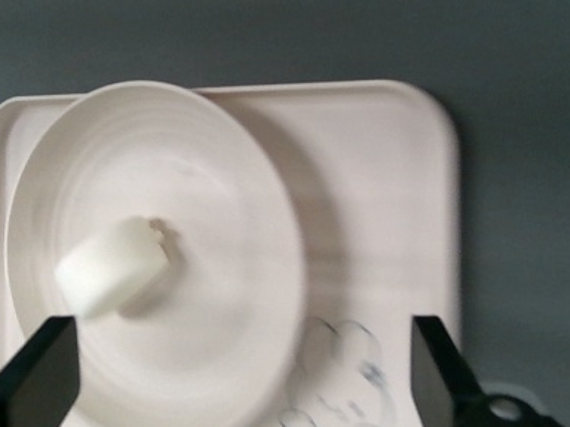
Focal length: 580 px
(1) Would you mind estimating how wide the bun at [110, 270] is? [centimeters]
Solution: 5.9 centimeters
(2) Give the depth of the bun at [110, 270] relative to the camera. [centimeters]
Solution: 31.1 centimeters
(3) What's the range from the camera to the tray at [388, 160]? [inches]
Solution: 11.2 inches
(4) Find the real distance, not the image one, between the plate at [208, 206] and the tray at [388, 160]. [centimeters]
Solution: 10.5 centimeters
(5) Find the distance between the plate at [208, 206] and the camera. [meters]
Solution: 0.323 meters
